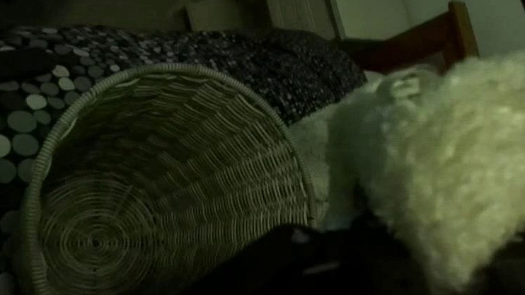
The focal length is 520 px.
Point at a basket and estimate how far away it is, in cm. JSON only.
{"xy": [170, 179], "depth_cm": 68.3}
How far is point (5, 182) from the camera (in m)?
0.61
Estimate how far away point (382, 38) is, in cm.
129.1
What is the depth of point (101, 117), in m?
0.50
